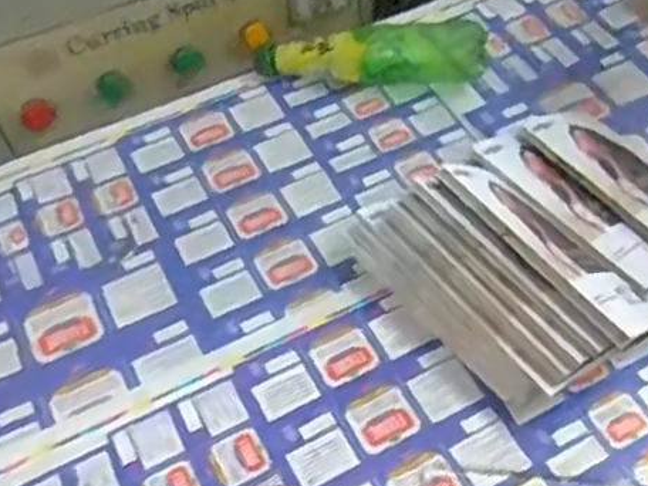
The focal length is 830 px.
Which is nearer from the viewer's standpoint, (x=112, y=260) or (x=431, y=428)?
(x=431, y=428)

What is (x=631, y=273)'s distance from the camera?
0.604m

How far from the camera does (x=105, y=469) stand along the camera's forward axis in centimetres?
58.4

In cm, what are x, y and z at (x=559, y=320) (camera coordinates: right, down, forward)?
(15.5, 5.1, 54.4)

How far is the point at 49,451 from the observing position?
598 millimetres

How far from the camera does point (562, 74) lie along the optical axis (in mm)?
793

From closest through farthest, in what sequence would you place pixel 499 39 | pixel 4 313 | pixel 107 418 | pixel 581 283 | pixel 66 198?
pixel 581 283
pixel 107 418
pixel 4 313
pixel 66 198
pixel 499 39

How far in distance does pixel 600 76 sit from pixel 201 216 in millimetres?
402

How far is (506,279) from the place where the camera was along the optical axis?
56.6 cm

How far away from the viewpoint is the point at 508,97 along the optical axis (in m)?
0.782

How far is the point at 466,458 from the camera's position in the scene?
568 mm

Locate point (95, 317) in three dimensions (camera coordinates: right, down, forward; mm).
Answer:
(-178, 58, 664)

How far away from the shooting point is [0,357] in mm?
650

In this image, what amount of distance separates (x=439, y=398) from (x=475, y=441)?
0.040 metres

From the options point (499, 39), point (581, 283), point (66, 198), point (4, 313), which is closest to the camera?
point (581, 283)

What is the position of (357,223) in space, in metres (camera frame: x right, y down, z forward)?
(0.026, -0.015, 0.646)

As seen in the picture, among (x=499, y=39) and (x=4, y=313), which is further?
(x=499, y=39)

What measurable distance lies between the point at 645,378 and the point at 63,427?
421 millimetres

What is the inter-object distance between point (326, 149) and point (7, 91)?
0.980 ft

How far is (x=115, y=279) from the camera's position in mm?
684

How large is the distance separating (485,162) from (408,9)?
1.040 ft

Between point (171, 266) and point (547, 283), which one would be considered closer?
point (547, 283)

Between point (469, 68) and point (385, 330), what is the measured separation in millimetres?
291
